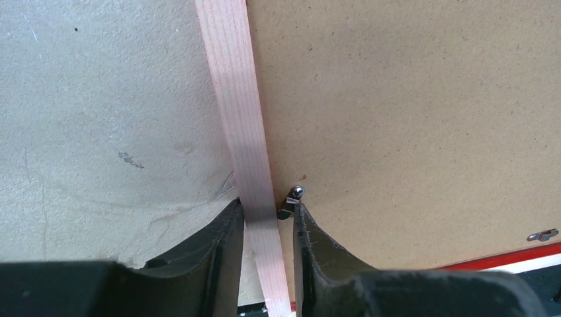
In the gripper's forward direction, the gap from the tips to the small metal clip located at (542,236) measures 1.1 inches.
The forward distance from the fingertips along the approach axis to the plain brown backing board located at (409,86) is 1.4 inches.
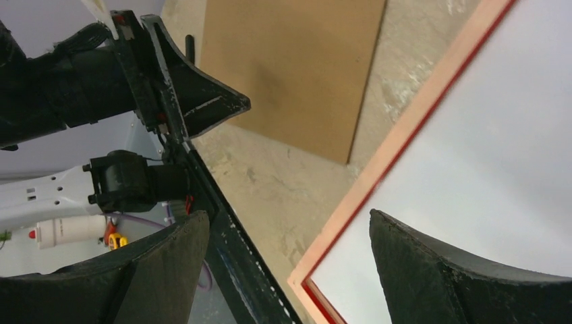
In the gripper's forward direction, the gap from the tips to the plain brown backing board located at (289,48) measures 9.6 inches.
